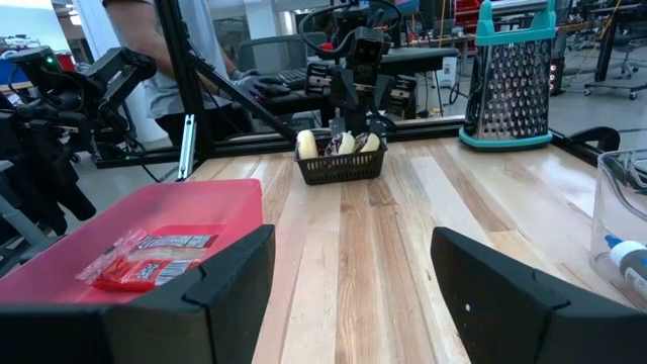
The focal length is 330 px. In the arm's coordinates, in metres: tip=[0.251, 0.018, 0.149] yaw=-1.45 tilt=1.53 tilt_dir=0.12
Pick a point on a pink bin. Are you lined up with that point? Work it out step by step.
Pink bin: pixel (214, 207)
Where the gripper would land if lowered straight down: below the image
Gap right in the image ≈ -0.184 m
Gap up in the image ≈ 0.330 m
Image right, in the arm's axes = (cos(yaw), sin(yaw)) = (cos(-1.45), sin(-1.45)) = (0.121, -0.993)
Image up, in the arm's axes = (-sin(yaw), cos(yaw)) = (0.993, 0.121)
Move = gap right · image right + gap up · image up = -0.184 · (0.121, -0.993) + 0.330 · (0.993, 0.121) = (0.305, 0.223) m
New position = tip + move = (0.251, 0.018) + (0.305, 0.223) = (0.556, 0.241) m
Distance to move = √(0.305² + 0.223²) = 0.378 m
Lined up (within 0.02 m)? 0.378 ≥ 0.02, so no
